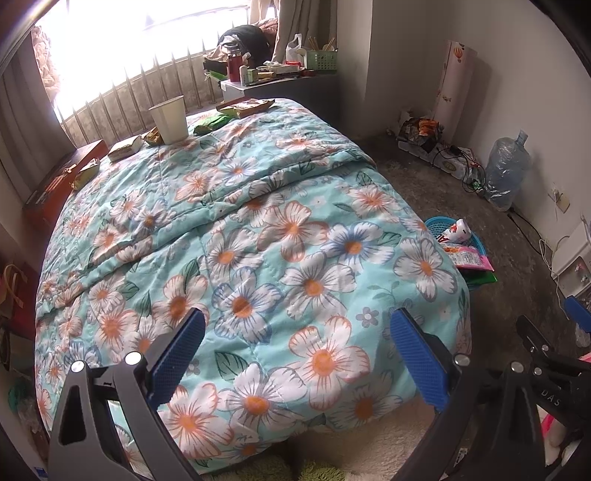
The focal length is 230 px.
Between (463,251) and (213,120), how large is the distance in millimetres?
690

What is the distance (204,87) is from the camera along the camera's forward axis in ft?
5.790

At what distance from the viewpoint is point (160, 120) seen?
12.89 inches

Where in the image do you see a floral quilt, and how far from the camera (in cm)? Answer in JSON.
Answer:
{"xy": [258, 229], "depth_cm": 24.2}

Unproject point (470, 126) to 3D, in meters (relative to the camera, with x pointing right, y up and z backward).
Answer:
(1.144, 0.760, -1.035)

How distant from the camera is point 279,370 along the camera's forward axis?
15.4cm

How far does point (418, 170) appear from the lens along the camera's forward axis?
111.3 centimetres

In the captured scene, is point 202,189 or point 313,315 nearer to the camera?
point 313,315

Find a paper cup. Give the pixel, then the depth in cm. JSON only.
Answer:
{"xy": [170, 119], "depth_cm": 33.2}

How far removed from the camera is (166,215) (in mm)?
252

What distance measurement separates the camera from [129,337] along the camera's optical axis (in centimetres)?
16.6

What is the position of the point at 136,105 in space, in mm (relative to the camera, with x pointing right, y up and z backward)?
(-1496, 1289, -1490)

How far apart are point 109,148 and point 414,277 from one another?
2.599 metres

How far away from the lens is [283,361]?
0.524 feet

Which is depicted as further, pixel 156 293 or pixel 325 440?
pixel 156 293

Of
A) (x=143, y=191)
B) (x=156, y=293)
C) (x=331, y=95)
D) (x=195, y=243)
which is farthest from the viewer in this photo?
(x=331, y=95)

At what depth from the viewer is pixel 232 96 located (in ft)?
3.229

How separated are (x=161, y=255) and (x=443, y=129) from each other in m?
1.539

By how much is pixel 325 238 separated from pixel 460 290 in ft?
0.516
